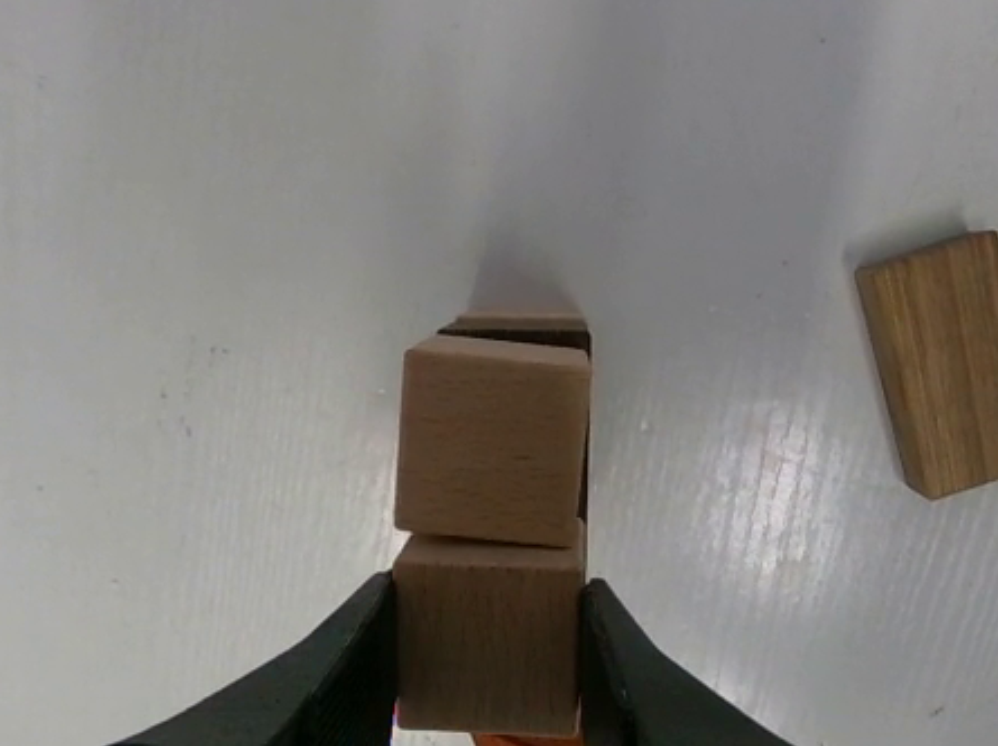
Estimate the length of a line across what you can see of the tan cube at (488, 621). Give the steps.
Real size: about 3.0 cm
Endpoints: (488, 545), (488, 733)
Size in pixels = 733 - 545 = 188 px
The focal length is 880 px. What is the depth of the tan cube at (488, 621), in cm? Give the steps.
Depth = focal length * real size / size in pixels = 880 * 3.0 / 188 = 14.0 cm
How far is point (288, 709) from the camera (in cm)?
8.8
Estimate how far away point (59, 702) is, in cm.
25.6
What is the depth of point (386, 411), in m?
0.231
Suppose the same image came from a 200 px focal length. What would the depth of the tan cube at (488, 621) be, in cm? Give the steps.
Depth = focal length * real size / size in pixels = 200 * 3.0 / 188 = 3.2 cm
